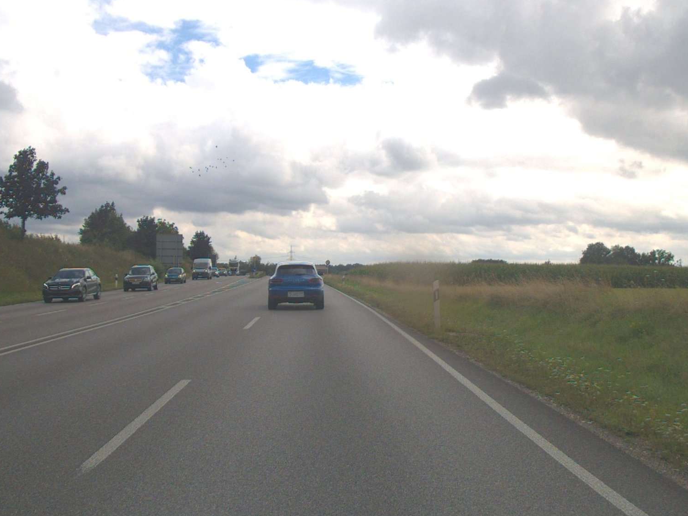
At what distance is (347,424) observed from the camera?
688 cm

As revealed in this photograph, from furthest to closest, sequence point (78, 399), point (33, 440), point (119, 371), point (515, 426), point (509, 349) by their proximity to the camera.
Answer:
point (509, 349), point (119, 371), point (78, 399), point (515, 426), point (33, 440)

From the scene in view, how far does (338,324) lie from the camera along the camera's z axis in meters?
18.3

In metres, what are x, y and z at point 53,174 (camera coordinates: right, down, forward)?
(-22.81, -6.24, 57.93)

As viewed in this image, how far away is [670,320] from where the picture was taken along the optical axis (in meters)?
12.4

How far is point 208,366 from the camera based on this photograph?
1075 centimetres

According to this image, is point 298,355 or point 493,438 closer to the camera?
point 493,438

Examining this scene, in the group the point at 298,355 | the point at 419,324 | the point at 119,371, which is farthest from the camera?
the point at 419,324

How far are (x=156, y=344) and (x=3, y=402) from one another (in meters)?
5.86

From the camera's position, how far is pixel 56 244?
63.9 meters

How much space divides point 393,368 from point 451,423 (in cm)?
345

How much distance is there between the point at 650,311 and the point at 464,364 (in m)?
4.28

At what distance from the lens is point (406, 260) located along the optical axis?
3131 inches

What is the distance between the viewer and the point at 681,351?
10.8 meters

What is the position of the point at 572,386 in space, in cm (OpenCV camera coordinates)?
(271, 145, 880)

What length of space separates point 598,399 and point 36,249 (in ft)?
181

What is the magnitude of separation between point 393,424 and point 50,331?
44.4ft

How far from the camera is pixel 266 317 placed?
69.1 ft

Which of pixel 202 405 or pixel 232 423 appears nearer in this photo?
pixel 232 423

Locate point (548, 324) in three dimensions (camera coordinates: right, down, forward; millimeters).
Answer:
(4615, 1417, 16741)

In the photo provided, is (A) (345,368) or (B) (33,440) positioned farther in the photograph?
(A) (345,368)

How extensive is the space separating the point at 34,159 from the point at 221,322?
43.6 meters

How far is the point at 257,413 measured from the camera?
7358 mm
